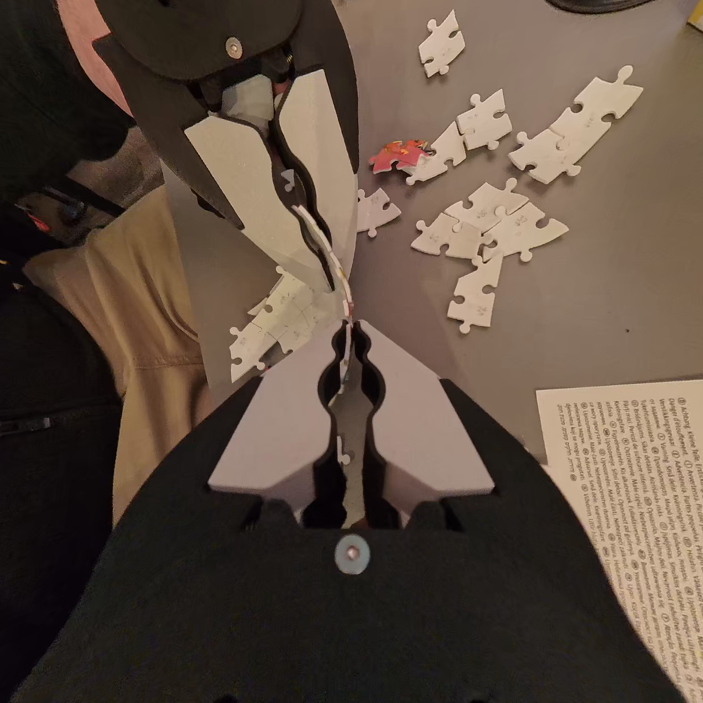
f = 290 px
closer to camera: the surface at <41, 154> or the printed paper sheet at <627, 475>? Use a full sentence. -> Of the surface at <41, 154> and the printed paper sheet at <627, 475>, the shallower in depth is the printed paper sheet at <627, 475>.
closer to camera: the surface at <471, 324> or the surface at <413, 77>? Use a full sentence. -> Of the surface at <471, 324> and the surface at <413, 77>, the shallower in depth is the surface at <471, 324>.
closer to camera: the surface at <454, 390> or the surface at <561, 273>? Use a full sentence. -> Of the surface at <454, 390> and the surface at <561, 273>, the shallower in depth is the surface at <454, 390>.
closer to camera: the surface at <380, 359> or the surface at <496, 174>? Use a full sentence. -> Of the surface at <380, 359> and the surface at <496, 174>, the shallower in depth is the surface at <380, 359>.
What is the true 3D distance from the surface at <41, 154> to the printed paper sheet at <627, 475>? Report lengths in centimeters. Use a full sentence. -> The 3D distance between the surface at <41, 154> and the printed paper sheet at <627, 475> comes to 42.1 centimeters.
If I drew a straight line from the surface at <561, 273> to the surface at <496, 174>, how long would it be? Report lengths in centimeters. Use a full sentence. -> Between the surface at <561, 273> and the surface at <496, 174>, the distance is 7.0 centimeters.
If you stretched a string from the surface at <454, 390> straight to the surface at <380, 359>, how long would it be? Report lengths in centimeters. Use a full sentence. -> A string stretched from the surface at <454, 390> to the surface at <380, 359> would measure 2.7 centimeters.
